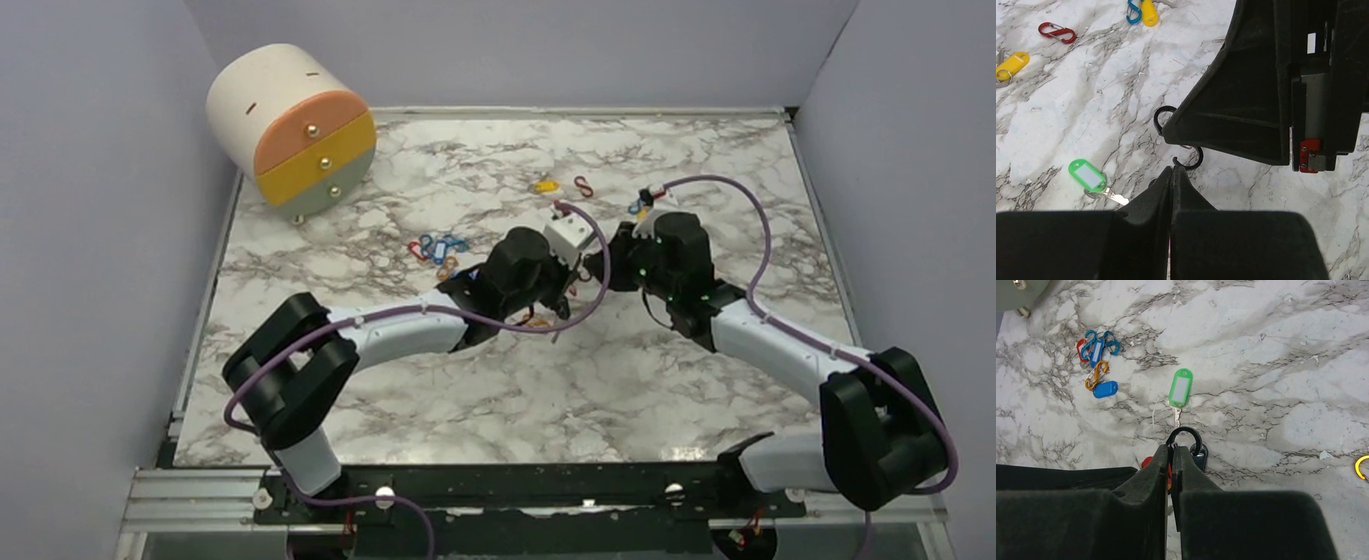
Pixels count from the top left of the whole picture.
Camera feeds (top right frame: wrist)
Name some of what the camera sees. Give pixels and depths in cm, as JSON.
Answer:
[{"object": "yellow key tag", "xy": [1012, 64], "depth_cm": 29.0}, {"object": "red clip", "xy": [1057, 32], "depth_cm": 30.7}]

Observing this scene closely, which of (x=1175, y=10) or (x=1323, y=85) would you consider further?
(x=1175, y=10)

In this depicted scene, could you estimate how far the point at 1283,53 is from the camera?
0.272 ft

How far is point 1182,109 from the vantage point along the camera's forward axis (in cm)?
13.7

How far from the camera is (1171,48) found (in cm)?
31.3

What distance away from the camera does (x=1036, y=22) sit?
31.6 centimetres

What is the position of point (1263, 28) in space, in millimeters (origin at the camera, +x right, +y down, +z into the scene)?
(31, -45, 88)

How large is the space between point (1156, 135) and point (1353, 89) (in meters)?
0.221

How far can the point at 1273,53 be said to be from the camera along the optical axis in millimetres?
96

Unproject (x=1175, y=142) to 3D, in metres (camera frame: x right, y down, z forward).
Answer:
(-0.006, 0.000, 0.155)

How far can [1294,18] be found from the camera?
7.5 centimetres

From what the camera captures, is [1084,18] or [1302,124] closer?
[1302,124]

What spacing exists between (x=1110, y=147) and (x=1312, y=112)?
22.8 centimetres

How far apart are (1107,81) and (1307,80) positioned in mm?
263

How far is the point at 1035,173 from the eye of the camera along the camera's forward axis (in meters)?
0.257

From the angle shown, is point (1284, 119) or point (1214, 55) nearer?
point (1284, 119)

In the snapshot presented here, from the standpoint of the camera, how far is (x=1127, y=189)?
0.256 metres

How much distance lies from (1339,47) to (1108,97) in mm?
263
